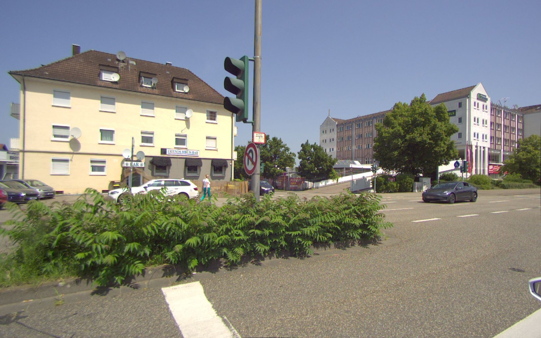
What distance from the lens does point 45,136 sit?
2343 centimetres

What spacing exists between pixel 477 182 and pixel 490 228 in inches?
1451

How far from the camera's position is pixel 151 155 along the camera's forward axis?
27455 mm

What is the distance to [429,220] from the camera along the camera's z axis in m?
9.22

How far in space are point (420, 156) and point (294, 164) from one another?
1797 cm

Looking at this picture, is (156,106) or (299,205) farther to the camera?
(156,106)

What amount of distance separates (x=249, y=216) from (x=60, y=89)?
27429 mm

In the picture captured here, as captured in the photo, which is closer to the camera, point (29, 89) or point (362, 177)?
point (29, 89)

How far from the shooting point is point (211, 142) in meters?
30.6

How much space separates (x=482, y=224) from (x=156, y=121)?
27.1m

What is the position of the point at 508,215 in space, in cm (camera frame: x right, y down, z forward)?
(902, 163, 1059)

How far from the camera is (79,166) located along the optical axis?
80.6ft

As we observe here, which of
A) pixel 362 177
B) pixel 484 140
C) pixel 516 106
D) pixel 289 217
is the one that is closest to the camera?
pixel 289 217

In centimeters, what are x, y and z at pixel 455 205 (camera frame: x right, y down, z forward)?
(1012, 181, 1531)

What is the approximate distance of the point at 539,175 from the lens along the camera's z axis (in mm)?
49218

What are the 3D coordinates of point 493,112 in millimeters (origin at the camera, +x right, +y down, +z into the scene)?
(47932, -12192, 60092)

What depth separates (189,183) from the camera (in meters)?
16.8

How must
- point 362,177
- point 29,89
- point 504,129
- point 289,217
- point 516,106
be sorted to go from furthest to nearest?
point 516,106
point 504,129
point 362,177
point 29,89
point 289,217

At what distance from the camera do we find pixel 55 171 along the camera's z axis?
23.8m

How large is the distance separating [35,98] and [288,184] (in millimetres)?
32878

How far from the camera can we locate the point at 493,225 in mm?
8138

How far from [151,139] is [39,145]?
868 cm

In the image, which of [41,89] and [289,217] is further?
[41,89]
